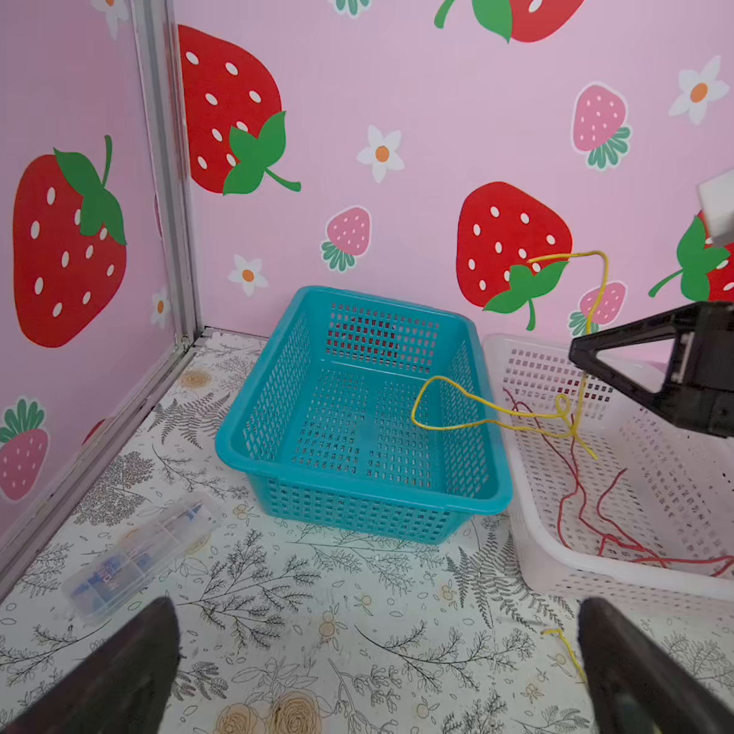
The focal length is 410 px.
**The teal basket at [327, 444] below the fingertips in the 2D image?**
No.

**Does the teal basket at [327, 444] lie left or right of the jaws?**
With respect to the fingers, the teal basket at [327, 444] is located on the left.

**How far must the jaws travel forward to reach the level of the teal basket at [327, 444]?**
Projected onto the approach axis, the distance from the fingertips to the teal basket at [327, 444] comes to 36.2cm.

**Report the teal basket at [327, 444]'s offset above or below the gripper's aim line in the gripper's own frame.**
The up/down move of the end effector in its own frame that lines it up with the teal basket at [327, 444] is 20.1cm down.

